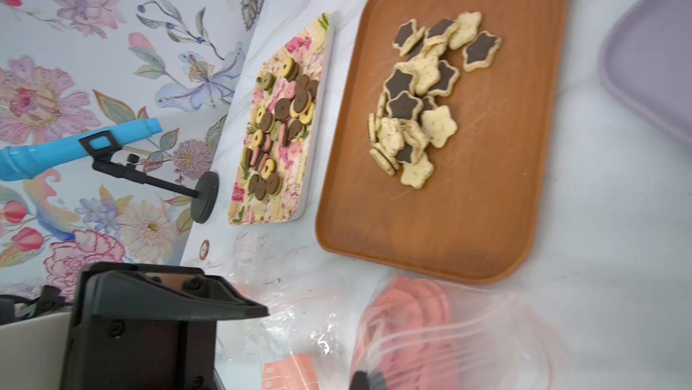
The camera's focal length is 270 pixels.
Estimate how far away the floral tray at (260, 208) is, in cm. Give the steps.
Real span ≈ 29.7 cm
Edge pixels: (263, 223), (305, 27)
Apparent span = √((305 - 263)² + (223 - 27)²) = 200 px
Depth = focal length · real span / apparent span = 270 · 29.7 / 200 = 40.1 cm
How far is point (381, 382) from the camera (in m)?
0.09
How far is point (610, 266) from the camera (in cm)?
15.2
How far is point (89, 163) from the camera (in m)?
0.56
